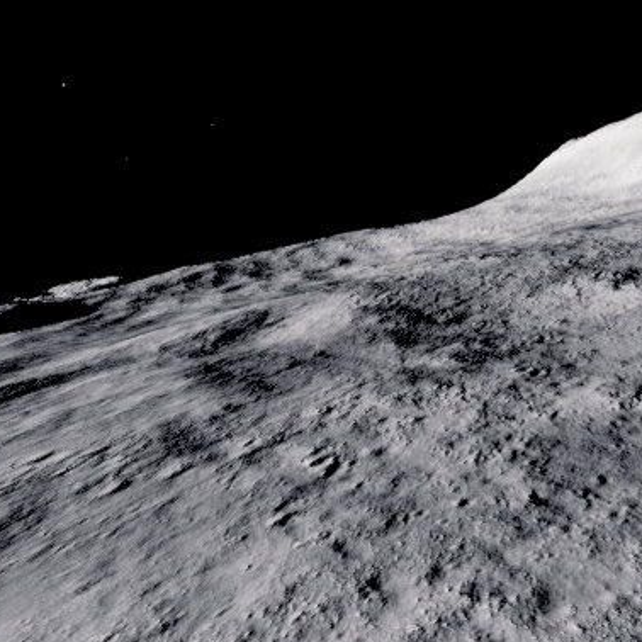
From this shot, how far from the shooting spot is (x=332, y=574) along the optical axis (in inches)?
404

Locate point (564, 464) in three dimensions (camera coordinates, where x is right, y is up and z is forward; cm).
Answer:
(591, -348, 1313)

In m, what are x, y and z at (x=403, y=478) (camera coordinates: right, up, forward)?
(2.21, -4.19, 14.57)

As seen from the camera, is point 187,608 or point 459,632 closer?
point 459,632

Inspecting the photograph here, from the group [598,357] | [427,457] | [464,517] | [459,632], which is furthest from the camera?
[598,357]

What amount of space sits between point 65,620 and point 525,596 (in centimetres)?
872

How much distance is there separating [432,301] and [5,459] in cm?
3610

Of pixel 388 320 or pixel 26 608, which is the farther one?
pixel 388 320

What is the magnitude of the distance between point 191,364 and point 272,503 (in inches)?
1246

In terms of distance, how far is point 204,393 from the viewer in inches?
1262

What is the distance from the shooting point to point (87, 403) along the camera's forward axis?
35.7m

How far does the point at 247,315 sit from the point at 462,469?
56.2m

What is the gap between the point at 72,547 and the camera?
48.5 ft

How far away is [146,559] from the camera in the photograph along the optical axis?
13.0m

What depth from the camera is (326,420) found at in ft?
72.3

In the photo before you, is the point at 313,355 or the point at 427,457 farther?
the point at 313,355

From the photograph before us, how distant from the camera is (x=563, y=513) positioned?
35.1 ft

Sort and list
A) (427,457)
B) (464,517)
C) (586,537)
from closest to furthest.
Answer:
(586,537), (464,517), (427,457)

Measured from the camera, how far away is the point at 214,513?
49.0 feet

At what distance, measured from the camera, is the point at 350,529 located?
12096 millimetres

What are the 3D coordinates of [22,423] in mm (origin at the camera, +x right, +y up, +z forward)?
(-17951, -6209, 33419)

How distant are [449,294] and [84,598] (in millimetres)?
44863

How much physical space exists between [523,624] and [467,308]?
3945cm
